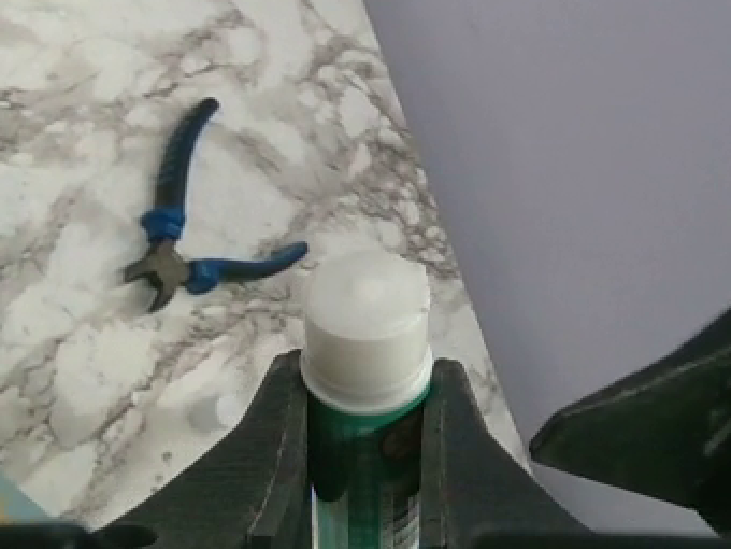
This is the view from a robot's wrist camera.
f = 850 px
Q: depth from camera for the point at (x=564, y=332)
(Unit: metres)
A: 0.760m
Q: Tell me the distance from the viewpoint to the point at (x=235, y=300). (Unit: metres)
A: 0.535m
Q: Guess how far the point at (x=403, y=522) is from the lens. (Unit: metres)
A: 0.079m
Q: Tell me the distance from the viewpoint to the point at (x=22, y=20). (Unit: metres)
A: 0.459m
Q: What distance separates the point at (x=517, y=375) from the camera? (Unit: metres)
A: 0.795m
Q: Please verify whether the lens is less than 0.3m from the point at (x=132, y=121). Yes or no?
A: No
